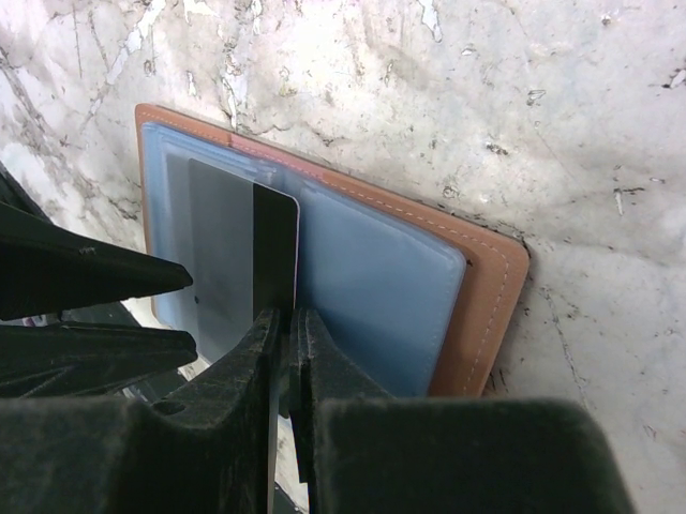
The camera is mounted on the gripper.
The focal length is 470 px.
Where should a robot be, right or left of the wallet at 487,289, to pull it away from the side edge of the picture it's nearest? Left.
Rebuilding this photo as paper cutout layers, should the grey card at 224,246 be placed in front of the wallet at 487,289? No.
Moving the wallet at 487,289 and the grey card at 224,246 only sideways so that one eclipses the other as seen from the camera, which gets eclipsed, the grey card at 224,246 or the wallet at 487,289? The grey card.
Is the right half of the image free of the wallet at 487,289? No.
